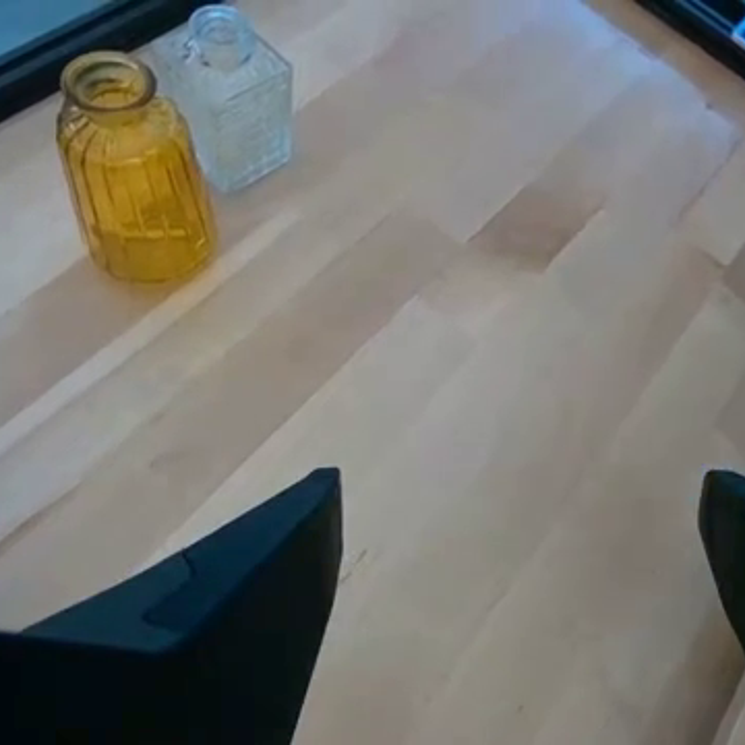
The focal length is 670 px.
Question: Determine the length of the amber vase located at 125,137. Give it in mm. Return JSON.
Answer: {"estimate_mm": 113}

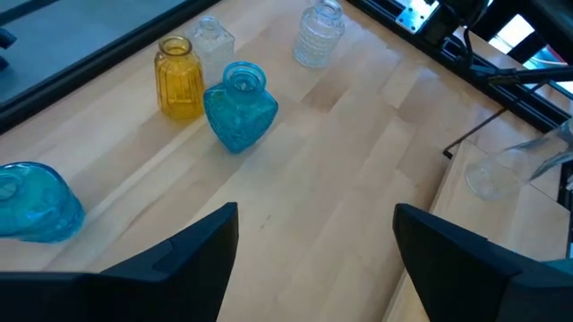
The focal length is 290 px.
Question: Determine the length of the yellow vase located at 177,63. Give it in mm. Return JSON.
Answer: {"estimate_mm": 110}

